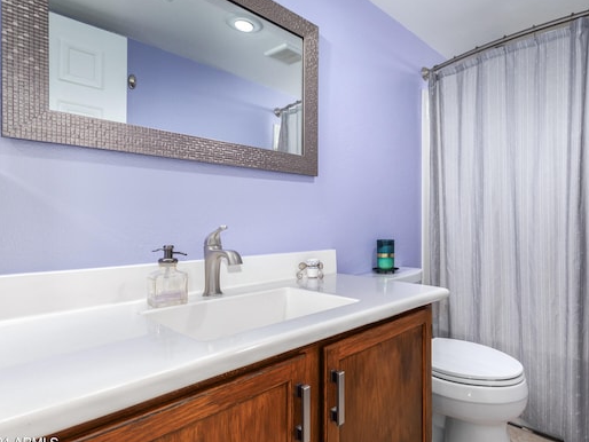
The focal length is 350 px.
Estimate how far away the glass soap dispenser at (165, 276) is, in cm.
92.9
